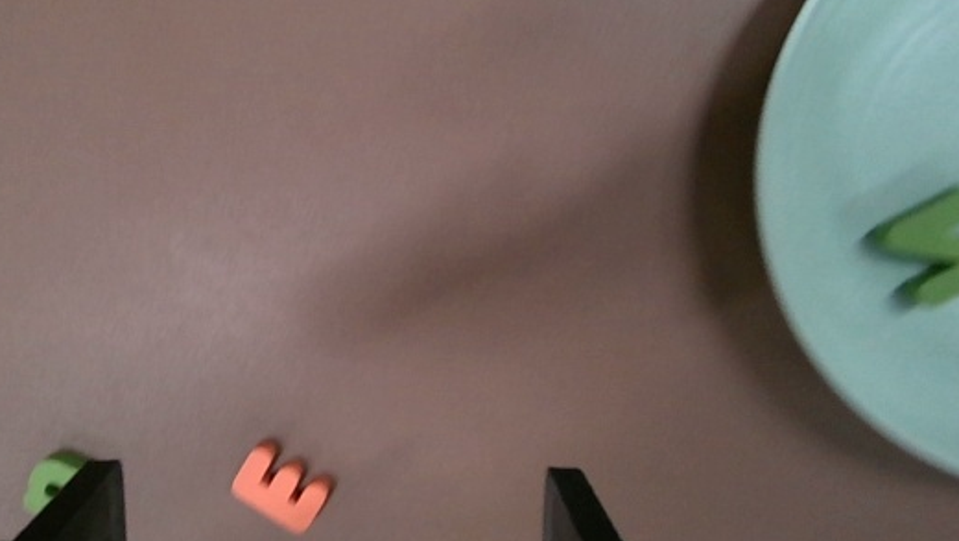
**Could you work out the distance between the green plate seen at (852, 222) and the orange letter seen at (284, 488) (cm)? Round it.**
I get 21 cm.

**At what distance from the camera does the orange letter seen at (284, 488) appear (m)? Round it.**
I'd estimate 0.25 m.

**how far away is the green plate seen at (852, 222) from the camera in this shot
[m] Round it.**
Its depth is about 0.23 m.

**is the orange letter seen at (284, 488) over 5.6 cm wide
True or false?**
false

